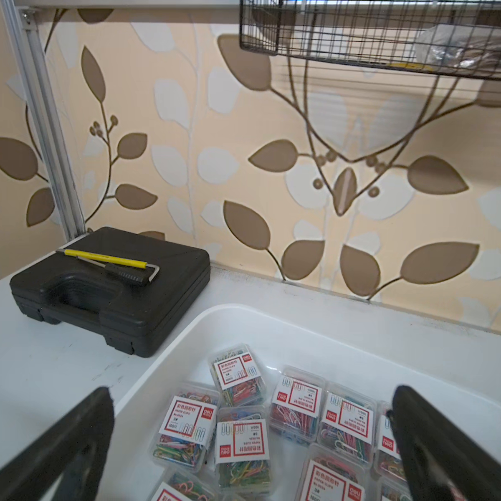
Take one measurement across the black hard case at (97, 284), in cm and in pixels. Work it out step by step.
Physical size ≈ 25.6 cm
Edges: (26, 268), (188, 306)
Apparent size = √((188 - 26)² + (306 - 268)²) = 166 px
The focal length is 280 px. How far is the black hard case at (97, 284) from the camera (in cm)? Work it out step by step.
Distance from the camera = focal length × physical size / apparent size = 280 × 25.6 / 166 = 43.2 cm
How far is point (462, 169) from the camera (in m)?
0.401
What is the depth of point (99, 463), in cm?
8.9
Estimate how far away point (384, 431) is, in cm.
28.2
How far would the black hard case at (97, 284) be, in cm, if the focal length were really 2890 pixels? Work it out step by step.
Distance from the camera = focal length × physical size / apparent size = 2890 × 25.6 / 166 = 445.7 cm
